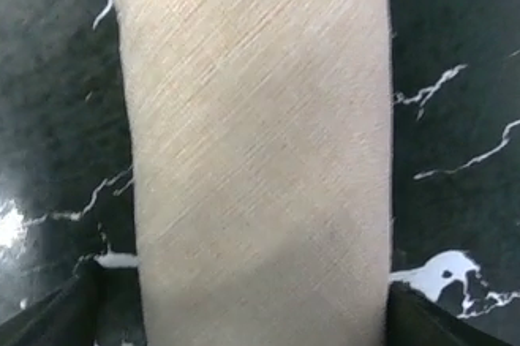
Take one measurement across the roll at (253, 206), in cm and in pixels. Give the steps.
Physical span ≈ 5.3 cm
Edges: (136, 219), (389, 193)
Apparent span = √((389 - 136)² + (219 - 193)²) = 254 px
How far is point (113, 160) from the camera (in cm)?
14.6
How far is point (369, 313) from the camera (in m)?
0.129
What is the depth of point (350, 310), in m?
0.126
